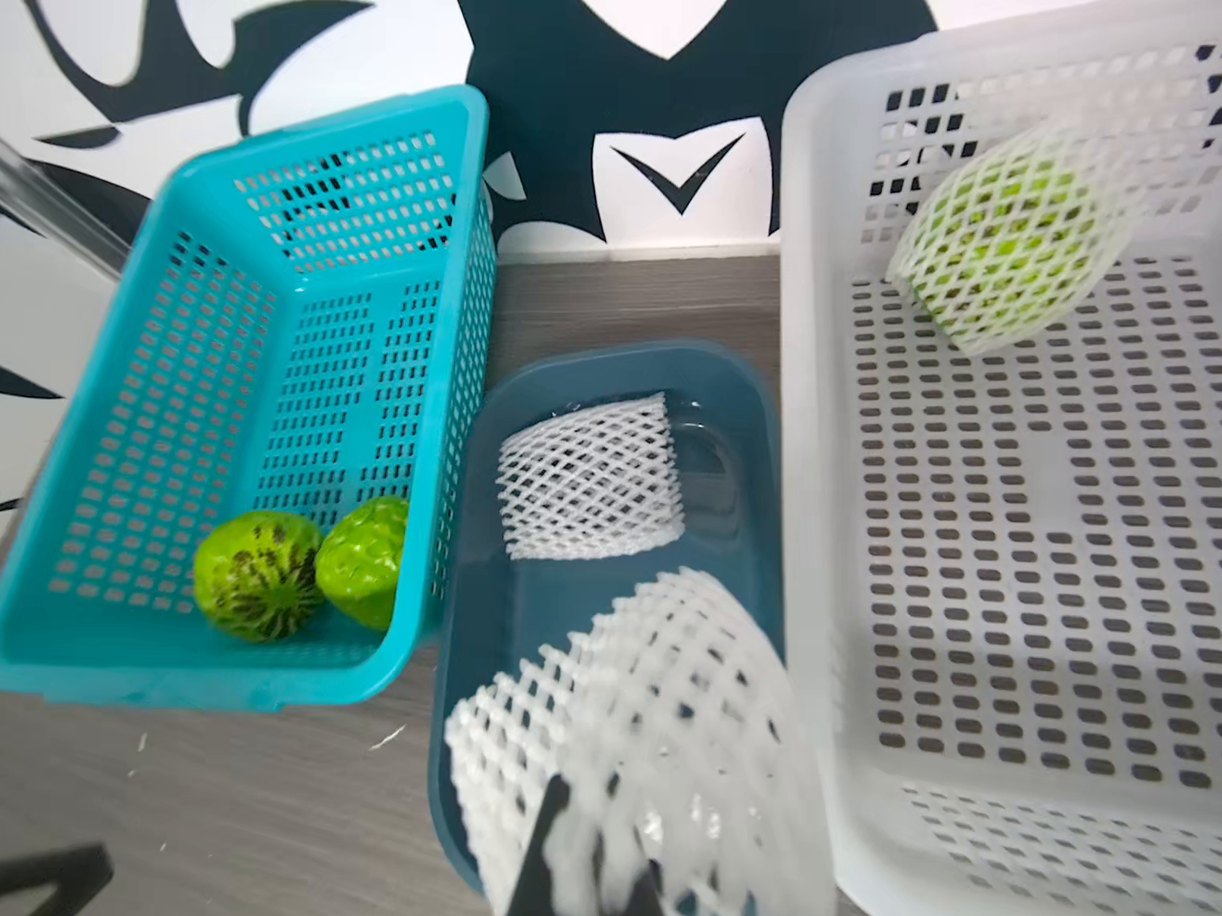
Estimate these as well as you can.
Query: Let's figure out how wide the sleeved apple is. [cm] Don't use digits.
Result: eight centimetres
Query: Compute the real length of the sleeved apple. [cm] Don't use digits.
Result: twelve centimetres
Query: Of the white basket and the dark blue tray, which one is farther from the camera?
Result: the dark blue tray
